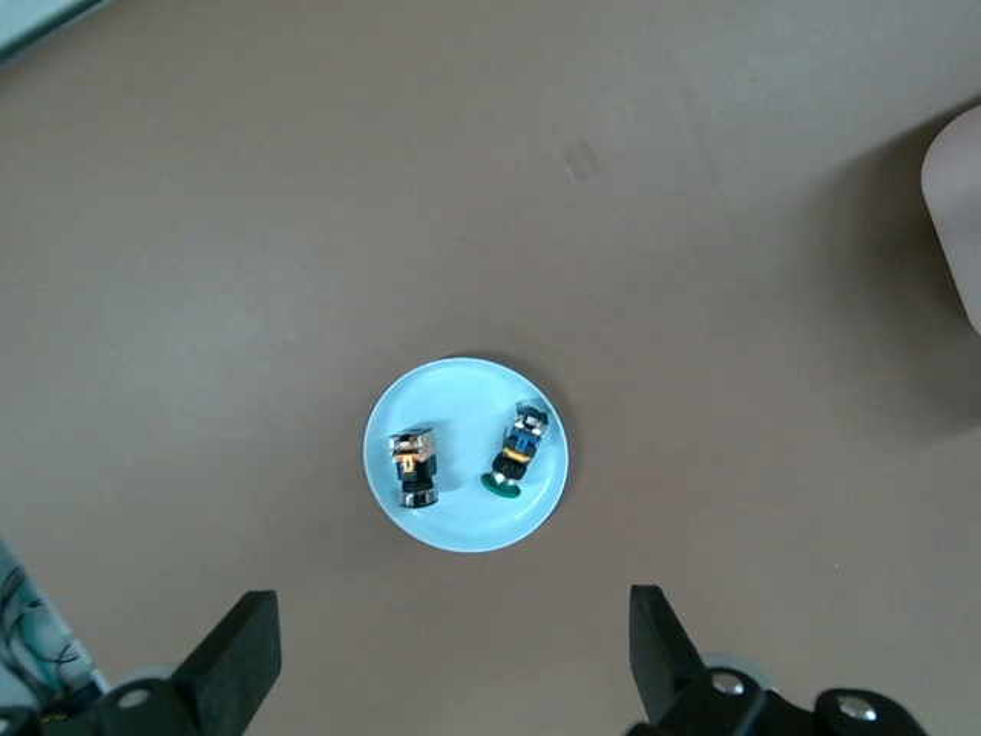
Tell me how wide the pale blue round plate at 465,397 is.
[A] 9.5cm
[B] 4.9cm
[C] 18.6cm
[C] 18.6cm
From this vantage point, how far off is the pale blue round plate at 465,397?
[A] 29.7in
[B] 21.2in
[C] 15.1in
[B] 21.2in
